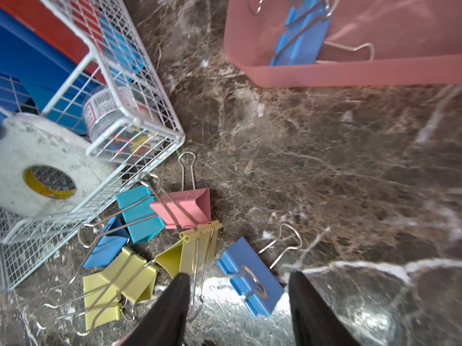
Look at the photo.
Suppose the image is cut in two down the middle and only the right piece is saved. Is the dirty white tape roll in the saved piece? No
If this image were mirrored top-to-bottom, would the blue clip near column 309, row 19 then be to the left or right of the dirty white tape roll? Right
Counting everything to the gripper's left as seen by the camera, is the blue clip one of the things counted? No
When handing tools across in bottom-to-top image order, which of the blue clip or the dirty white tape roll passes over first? The dirty white tape roll
